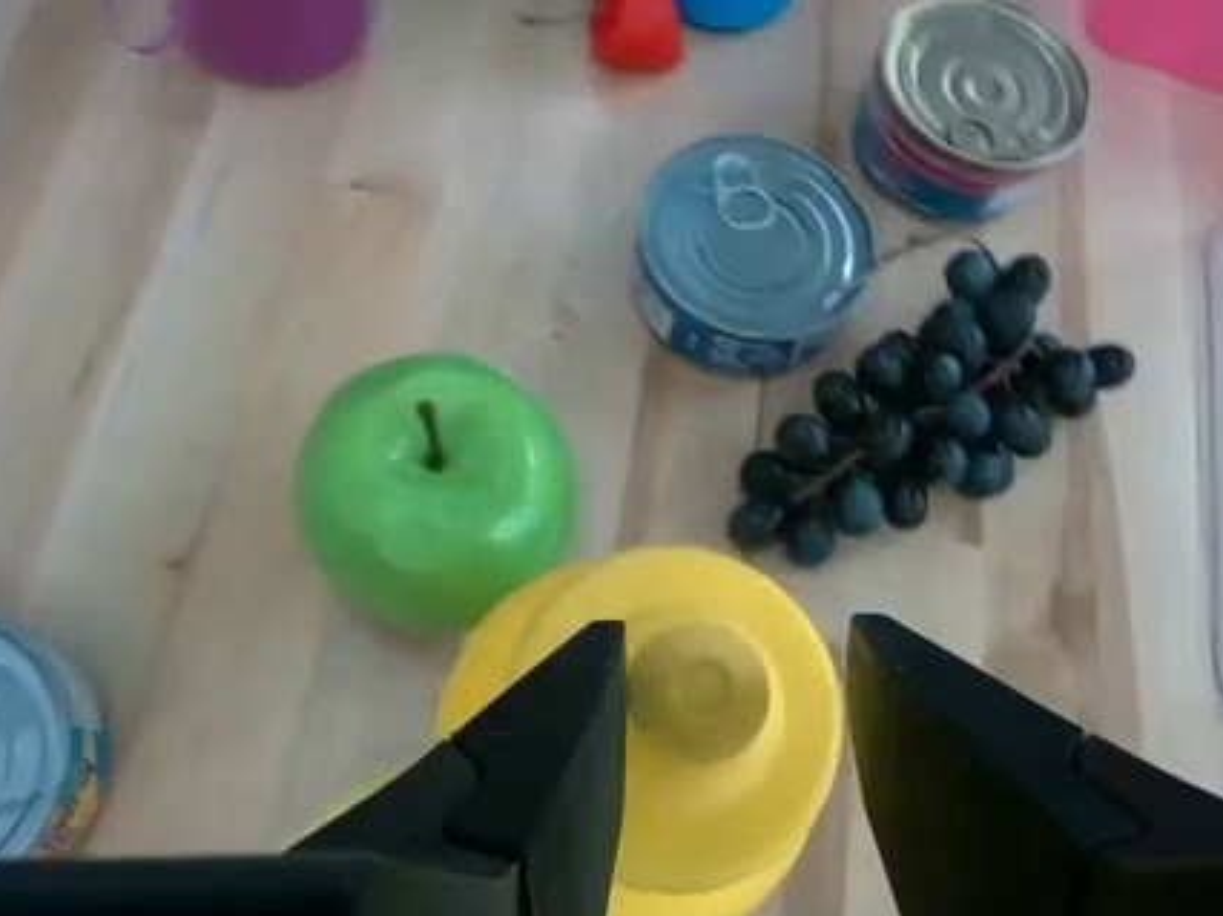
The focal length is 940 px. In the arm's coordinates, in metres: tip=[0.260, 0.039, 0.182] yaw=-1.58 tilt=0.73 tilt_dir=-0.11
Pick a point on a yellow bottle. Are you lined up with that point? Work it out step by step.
Yellow bottle: at (650, 750)
Spot straight below the gripper: (753, 671)
Error right in the image ≈ -0.012 m
Error up in the image ≈ -0.008 m
Image right, in the arm's axes = (cos(yaw), sin(yaw)) = (cos(-1.58), sin(-1.58)) = (-0.009, -1.000)
Image up, in the arm's axes = (-sin(yaw), cos(yaw)) = (1.000, -0.009)
Move = error right * image right + error up * image up = -0.012 * (-0.009, -1.000) + (-0.008) * (1.000, -0.009) = (-0.008, 0.012) m
New position = tip + move = (0.260, 0.039) + (-0.008, 0.012) = (0.252, 0.051) m
Distance to move = sqrt((-0.008)^2 + 0.012^2) = 0.014 m
Lined up (within 0.02 m)? 0.014 < 0.02, so yes
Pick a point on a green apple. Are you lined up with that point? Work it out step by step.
Green apple: at (437, 492)
Spot straight below the gripper: (753, 671)
Error right in the image ≈ -0.060 m
Error up in the image ≈ 0.071 m
Image right, in the arm's axes = (cos(yaw), sin(yaw)) = (cos(-1.58), sin(-1.58)) = (-0.009, -1.000)
Image up, in the arm's axes = (-sin(yaw), cos(yaw)) = (1.000, -0.009)
Move = error right * image right + error up * image up = -0.060 * (-0.009, -1.000) + 0.071 * (1.000, -0.009) = (0.072, 0.059) m
New position = tip + move = (0.260, 0.039) + (0.072, 0.059) = (0.332, 0.098) m
Distance to move = sqrt(0.072^2 + 0.059^2) = 0.093 m
Lined up (within 0.02 m)? 0.093 >= 0.02, so no
